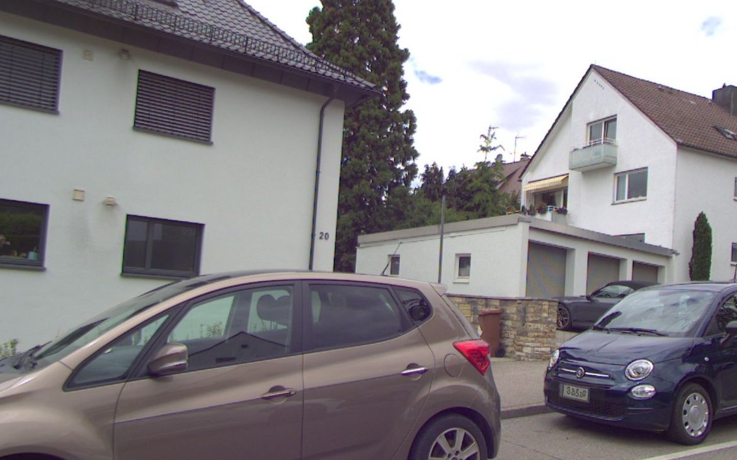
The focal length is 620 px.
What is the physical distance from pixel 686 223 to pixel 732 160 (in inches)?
158

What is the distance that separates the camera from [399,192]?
118 ft

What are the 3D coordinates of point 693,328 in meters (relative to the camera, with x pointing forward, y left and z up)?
(6.07, -3.22, -0.93)

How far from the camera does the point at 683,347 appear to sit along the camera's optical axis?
5.87 m

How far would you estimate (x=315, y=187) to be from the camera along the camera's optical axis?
1441 cm

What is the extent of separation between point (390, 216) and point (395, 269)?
648 inches

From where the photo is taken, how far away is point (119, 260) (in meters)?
12.2

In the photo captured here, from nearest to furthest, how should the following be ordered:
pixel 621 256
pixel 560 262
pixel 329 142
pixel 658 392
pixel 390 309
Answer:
pixel 390 309 < pixel 658 392 < pixel 329 142 < pixel 560 262 < pixel 621 256

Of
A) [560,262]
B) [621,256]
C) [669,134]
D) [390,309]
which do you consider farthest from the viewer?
[669,134]

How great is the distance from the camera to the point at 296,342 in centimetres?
385

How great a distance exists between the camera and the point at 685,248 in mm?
25659

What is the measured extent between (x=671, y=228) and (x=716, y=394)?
21.4m

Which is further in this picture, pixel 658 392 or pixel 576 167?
pixel 576 167

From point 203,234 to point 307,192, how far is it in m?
2.58

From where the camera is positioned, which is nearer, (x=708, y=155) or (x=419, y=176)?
(x=708, y=155)

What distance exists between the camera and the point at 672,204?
2538 cm

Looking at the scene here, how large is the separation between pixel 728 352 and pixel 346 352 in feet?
14.1

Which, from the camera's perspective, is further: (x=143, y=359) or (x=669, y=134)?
(x=669, y=134)

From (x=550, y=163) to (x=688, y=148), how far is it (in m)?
7.79

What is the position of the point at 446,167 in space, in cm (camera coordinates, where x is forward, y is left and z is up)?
(4531, -571, 436)

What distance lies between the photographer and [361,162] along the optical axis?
35475 millimetres

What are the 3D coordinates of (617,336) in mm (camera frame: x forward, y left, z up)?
(6204, -2521, -1034)

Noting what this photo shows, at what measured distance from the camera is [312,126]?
1444cm
